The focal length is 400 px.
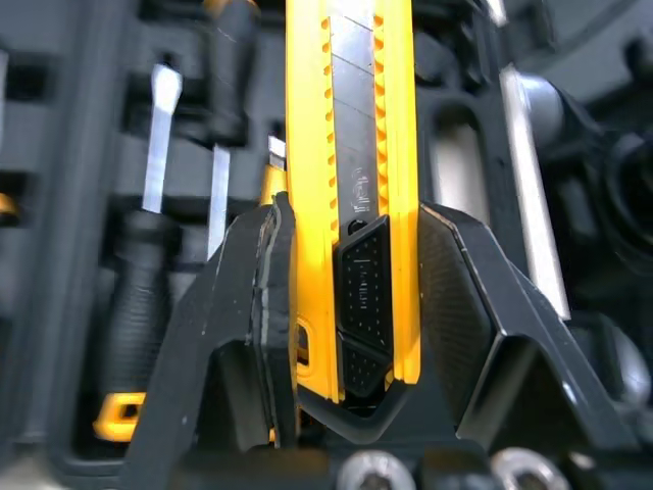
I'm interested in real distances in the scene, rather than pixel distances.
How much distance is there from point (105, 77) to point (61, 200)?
0.069m

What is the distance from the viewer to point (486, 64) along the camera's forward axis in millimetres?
248

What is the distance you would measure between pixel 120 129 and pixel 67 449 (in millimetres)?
135

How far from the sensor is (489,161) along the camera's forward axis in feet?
0.710

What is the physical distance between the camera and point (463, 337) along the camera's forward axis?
0.214 ft

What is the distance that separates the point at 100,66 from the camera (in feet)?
0.644

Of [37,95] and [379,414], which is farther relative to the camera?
[37,95]

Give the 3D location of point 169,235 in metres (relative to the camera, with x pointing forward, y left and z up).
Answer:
(0.170, 0.067, 0.003)

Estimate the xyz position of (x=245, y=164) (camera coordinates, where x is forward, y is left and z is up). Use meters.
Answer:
(0.191, 0.039, 0.037)

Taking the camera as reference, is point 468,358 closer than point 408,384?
Yes

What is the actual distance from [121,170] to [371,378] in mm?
150

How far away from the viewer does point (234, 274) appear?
0.065 meters

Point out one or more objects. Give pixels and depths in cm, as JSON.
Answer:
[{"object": "knife", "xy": [352, 154], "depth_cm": 9.4}]

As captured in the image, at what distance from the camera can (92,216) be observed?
0.168m

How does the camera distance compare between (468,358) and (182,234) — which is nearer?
(468,358)

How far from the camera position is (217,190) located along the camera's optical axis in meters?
0.184

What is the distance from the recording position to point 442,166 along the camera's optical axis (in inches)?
8.54

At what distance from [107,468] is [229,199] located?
0.370 feet
